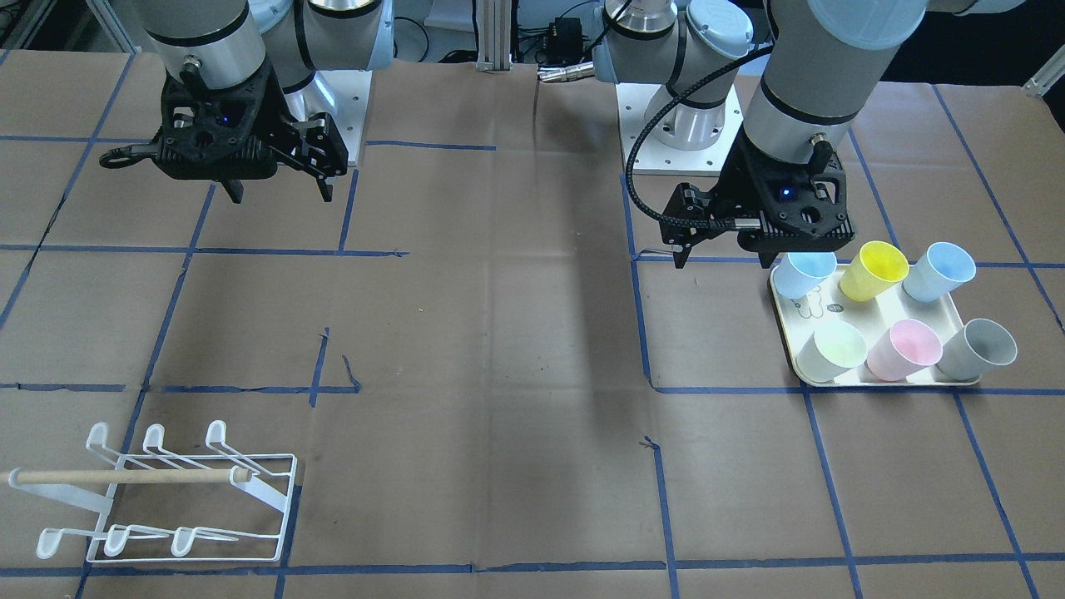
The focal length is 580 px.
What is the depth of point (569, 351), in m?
0.89
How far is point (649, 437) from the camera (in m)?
0.83
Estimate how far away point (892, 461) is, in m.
0.83
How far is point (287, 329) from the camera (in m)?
0.89
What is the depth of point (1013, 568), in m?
0.76
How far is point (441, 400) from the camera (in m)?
0.84
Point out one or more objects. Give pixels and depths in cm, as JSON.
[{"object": "aluminium frame post", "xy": [493, 16], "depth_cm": 109.0}]
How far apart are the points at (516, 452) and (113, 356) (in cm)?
60.9
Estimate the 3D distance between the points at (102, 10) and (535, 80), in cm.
152.7
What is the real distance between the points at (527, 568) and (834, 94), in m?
0.63
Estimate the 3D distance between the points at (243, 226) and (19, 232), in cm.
34.8
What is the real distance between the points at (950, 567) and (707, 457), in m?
0.33
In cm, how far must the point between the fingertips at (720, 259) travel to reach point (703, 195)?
11.1
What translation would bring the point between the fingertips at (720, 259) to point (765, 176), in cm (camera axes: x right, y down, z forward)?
-1.8, -5.2, -16.5
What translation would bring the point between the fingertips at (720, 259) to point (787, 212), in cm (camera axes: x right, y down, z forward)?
-0.8, -2.2, -18.1
